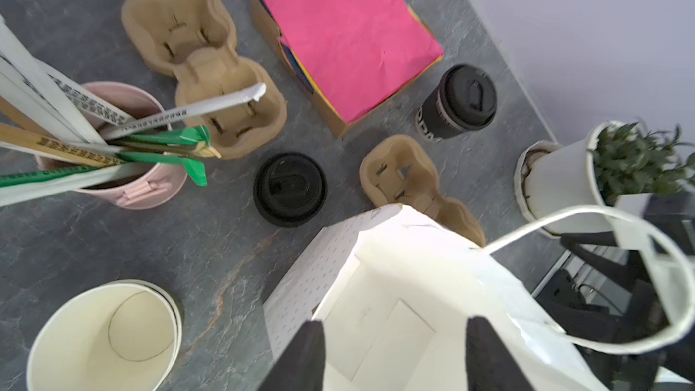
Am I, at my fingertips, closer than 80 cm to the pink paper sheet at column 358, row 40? yes
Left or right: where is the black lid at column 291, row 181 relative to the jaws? left
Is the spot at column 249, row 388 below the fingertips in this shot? yes
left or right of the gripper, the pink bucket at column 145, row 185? left
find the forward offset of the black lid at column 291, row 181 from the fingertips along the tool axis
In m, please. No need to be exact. about 0.29 m
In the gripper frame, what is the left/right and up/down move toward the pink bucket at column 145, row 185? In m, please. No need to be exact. 0.22 m left and 0.07 m down
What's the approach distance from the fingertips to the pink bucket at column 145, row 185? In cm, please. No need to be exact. about 19 cm
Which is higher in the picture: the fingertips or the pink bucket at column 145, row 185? the pink bucket at column 145, row 185
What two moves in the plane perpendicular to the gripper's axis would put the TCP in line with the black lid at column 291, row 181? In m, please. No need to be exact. 0.12 m left and 0.13 m down
